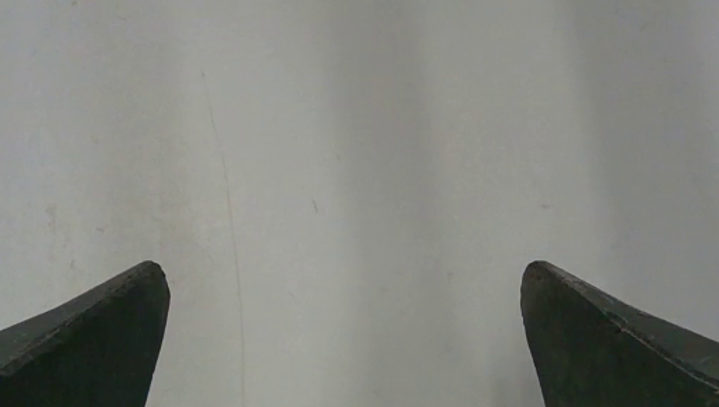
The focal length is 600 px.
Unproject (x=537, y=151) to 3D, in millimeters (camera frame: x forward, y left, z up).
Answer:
(383, -112, 33)

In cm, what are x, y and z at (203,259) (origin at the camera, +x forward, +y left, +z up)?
(44.6, 11.6, -4.2)

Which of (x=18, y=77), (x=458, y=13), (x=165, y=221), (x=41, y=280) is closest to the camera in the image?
(x=458, y=13)

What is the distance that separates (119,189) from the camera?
1.574ft

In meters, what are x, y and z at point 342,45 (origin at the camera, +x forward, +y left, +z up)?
(0.437, 0.013, 0.115)

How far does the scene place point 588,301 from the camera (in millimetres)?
109

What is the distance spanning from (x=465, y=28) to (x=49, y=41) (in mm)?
372

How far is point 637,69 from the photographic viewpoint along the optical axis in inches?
14.63

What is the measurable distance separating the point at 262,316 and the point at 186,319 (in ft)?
0.204

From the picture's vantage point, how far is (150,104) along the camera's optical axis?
1.585 feet

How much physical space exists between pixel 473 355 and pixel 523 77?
0.592 feet

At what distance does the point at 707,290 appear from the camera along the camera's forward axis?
342 millimetres

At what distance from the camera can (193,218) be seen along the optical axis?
0.454m

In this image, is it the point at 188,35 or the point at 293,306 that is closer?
the point at 293,306

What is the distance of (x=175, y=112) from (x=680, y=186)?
360 millimetres

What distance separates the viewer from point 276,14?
1.507 ft

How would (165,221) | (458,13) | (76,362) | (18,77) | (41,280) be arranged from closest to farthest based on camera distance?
1. (76,362)
2. (458,13)
3. (165,221)
4. (41,280)
5. (18,77)

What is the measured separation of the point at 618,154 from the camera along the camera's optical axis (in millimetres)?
367

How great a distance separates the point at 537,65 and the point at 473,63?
4.1 cm

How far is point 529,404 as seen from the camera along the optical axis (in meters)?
0.361

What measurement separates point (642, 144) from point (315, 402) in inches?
10.37

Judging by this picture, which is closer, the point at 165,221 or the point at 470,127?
the point at 470,127

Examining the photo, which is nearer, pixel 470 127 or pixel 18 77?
pixel 470 127
